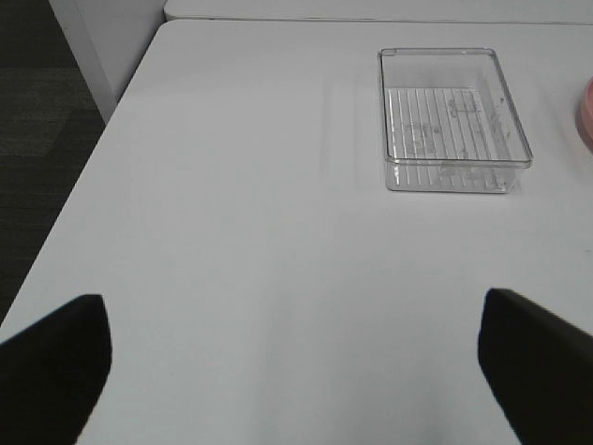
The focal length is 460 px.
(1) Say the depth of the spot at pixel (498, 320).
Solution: Roughly 0.113 meters.
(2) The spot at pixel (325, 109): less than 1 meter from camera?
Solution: Yep.
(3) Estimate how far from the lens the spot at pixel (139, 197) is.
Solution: Roughly 0.472 meters.
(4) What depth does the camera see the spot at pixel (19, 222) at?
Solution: Roughly 1.348 meters.
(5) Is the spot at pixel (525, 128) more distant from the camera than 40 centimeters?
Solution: Yep.
